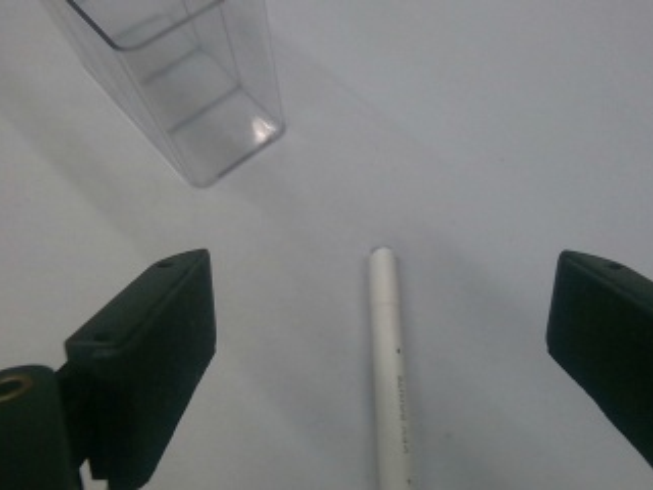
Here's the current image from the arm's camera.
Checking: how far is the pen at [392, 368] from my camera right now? Approximately 17.4 centimetres
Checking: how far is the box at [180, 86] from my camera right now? Approximately 17.1 centimetres
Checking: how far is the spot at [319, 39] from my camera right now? Approximately 26.9 centimetres
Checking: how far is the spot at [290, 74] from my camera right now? Approximately 25.7 centimetres
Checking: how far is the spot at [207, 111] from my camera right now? Approximately 19.0 centimetres
